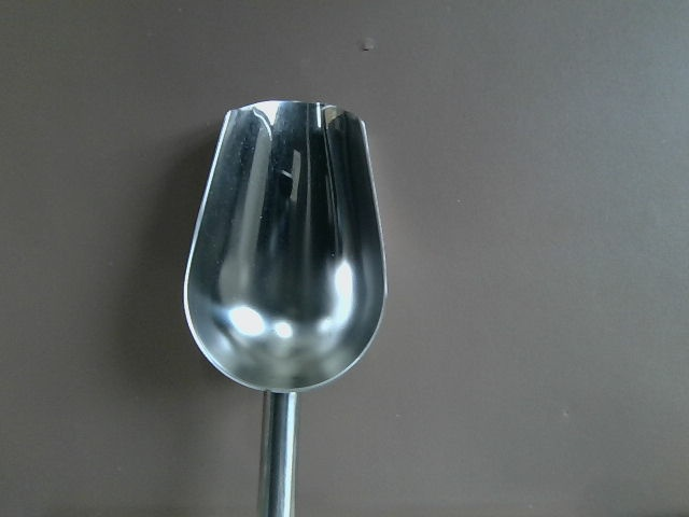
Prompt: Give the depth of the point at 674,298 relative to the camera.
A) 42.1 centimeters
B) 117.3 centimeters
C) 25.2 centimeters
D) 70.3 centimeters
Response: C

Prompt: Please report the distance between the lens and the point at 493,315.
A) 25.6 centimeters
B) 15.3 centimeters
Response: A

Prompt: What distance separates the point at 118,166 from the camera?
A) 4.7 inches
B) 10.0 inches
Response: B

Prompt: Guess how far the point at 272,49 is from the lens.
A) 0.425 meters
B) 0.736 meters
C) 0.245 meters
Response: C

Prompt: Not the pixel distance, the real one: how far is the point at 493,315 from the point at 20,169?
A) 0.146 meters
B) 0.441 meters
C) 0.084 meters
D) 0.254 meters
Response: D

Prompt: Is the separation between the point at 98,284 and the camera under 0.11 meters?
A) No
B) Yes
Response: A

